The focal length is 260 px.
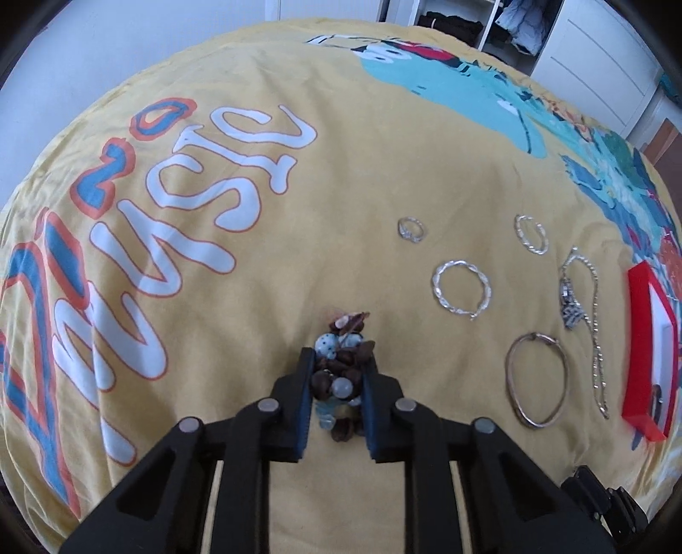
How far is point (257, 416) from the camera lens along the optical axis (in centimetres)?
7.2

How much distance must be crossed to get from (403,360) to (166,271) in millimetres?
136

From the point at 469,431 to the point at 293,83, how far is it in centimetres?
33.5

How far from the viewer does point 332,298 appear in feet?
0.446

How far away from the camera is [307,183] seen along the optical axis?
0.168 metres

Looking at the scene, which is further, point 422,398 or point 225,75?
point 225,75

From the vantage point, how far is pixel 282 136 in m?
0.185

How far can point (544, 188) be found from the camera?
0.210m

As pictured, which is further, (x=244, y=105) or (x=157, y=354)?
(x=244, y=105)

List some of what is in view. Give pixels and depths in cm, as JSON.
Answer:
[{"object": "yellow bedspread", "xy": [341, 191], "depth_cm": 16.9}]

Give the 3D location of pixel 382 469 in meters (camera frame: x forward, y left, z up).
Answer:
(0.101, -0.021, -0.086)

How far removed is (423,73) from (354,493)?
50.9 centimetres

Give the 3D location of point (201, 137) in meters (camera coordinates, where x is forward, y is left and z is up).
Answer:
(0.175, 0.116, 0.129)

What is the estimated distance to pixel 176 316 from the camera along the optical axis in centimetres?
11.5

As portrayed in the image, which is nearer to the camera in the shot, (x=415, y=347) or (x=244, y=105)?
(x=415, y=347)

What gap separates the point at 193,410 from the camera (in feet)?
0.327

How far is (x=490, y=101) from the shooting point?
30.2 cm

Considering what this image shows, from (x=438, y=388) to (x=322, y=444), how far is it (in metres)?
0.065
